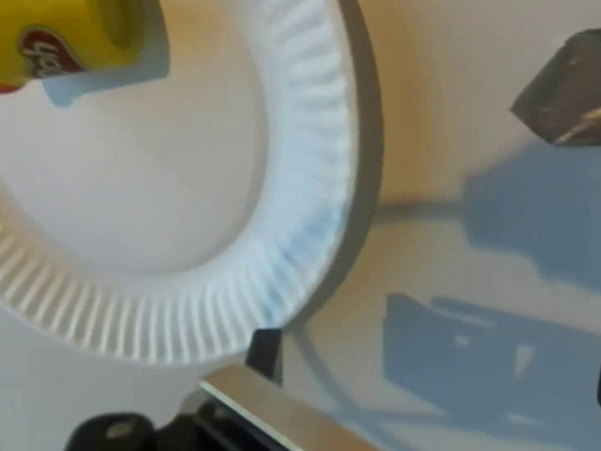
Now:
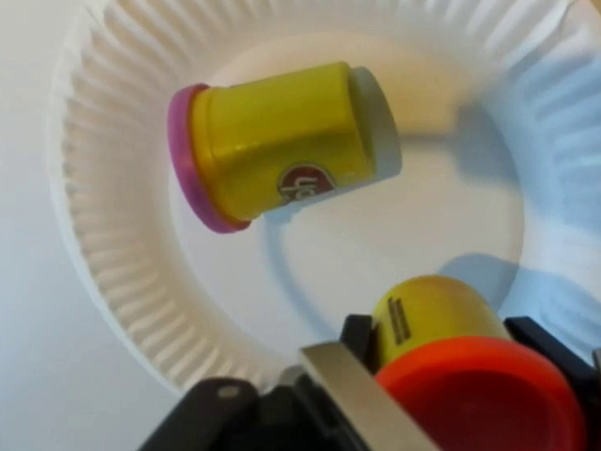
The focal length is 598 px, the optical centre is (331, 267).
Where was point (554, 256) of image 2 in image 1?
[287, 179]
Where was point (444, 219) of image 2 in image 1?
[203, 130]
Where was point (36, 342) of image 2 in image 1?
out of view
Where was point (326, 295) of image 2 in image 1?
[102, 188]
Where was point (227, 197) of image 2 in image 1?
out of view
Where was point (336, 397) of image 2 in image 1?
on the gripper
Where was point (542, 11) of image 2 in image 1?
out of view
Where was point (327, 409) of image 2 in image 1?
on the gripper
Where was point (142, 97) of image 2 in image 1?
out of view
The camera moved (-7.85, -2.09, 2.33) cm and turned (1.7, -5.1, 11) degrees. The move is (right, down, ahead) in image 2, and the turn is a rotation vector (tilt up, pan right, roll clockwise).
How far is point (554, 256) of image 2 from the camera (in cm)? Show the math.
In image 1: (287, 179)
Lens distortion: small
Without the rotation = (287, 179) rotated by (-1.7, 5.1, -11) degrees = (326, 202)
Shift in x = 326 − 554 = -228 px
Pixels from centre = 326 − 331 = -5 px
Depth = (focal length × move right − pixels from centre × move ahead) ÷ shift = (598 × (-7.85) − (-5) × 2.33) ÷ (-228) = (-4694.3 − (-11.65)) ÷ (-228) = -4682.65 ÷ (-228) = 20.5 cm
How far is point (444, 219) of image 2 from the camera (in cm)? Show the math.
In image 1: (203, 130)
Lens distortion: small
Without the rotation = (203, 130) rotated by (-1.7, 5.1, -11) degrees = (237, 172)
Shift in x = 237 − 444 = -207 px
Pixels from centre = 237 − 331 = -94 px
Depth = (focal length × move right − pixels from centre × move ahead) ÷ shift = (598 × (-7.85) − (-94) × 2.33) ÷ (-207) = (-4694.3 − (-219.02)) ÷ (-207) = -4475.28 ÷ (-207) = 21.6 cm
